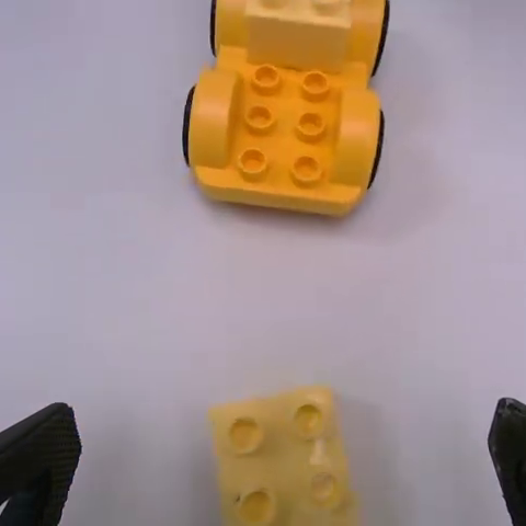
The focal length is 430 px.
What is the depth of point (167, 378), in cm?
12.9
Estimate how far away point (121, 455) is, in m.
0.122
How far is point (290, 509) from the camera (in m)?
0.103
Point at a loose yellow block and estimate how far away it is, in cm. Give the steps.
Position in the image: (284, 461)
Edges: (218, 471), (345, 454)
Apparent span = √((345 - 218)² + (471 - 454)²) = 128 px
True span ≈ 3.2 cm
Depth = focal length × true span / apparent span = 430 × 3.2 / 128 = 10.8 cm
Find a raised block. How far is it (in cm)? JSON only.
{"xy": [300, 37], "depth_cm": 13.2}
